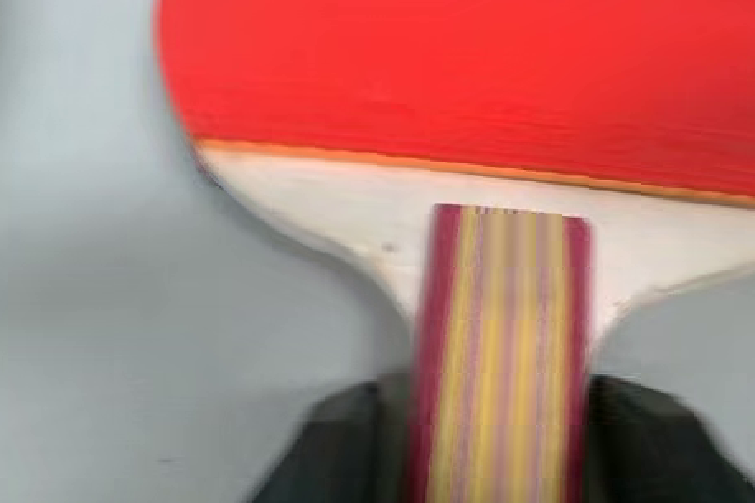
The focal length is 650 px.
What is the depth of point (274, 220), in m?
0.11
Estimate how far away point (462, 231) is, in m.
0.10
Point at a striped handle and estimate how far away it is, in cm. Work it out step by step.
Pixel: (498, 380)
Endpoints: (409, 472), (579, 474)
Size in the image = sqrt((579 - 409)^2 + (474 - 472)^2) = 170 px
Real size ≈ 2.2 cm
Depth = focal length * real size / size in the image = 650 * 2.2 / 170 = 8.4 cm
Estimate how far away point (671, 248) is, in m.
0.10
